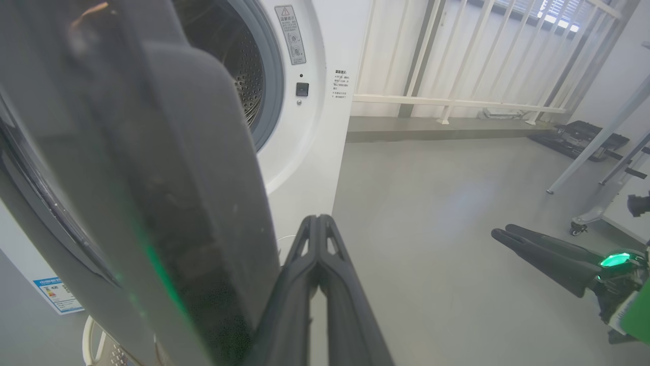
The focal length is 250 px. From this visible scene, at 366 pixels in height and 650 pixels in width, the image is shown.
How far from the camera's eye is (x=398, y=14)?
4.142 ft

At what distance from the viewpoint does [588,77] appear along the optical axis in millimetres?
1916

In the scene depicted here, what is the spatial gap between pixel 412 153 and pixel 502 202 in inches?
19.26

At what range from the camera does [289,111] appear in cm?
43.0

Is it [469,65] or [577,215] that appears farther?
[469,65]

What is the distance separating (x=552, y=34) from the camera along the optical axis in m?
1.548

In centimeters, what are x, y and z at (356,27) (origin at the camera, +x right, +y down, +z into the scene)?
(5.1, -22.8, 37.8)

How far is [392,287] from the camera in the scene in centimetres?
64.4

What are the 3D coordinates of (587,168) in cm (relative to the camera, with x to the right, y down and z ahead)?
(177.6, -6.4, 160.5)

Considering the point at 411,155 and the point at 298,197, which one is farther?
the point at 411,155

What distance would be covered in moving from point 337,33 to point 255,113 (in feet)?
0.603

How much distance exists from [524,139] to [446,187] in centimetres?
134.8

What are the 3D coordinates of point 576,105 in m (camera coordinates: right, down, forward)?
(2.191, -0.623, 2.067)

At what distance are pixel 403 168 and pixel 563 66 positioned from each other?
5.468ft

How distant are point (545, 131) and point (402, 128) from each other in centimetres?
130.3

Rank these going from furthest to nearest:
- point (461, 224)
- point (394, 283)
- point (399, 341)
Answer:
1. point (461, 224)
2. point (394, 283)
3. point (399, 341)

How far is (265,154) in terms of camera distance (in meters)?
0.459

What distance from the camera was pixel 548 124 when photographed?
2.029 m

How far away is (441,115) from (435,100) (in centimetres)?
16.5

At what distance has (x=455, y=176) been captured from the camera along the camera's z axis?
4.038ft

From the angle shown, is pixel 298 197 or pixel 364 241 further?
pixel 364 241

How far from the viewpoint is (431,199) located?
102.6 cm

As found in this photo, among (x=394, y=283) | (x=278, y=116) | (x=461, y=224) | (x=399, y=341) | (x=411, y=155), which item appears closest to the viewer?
(x=278, y=116)
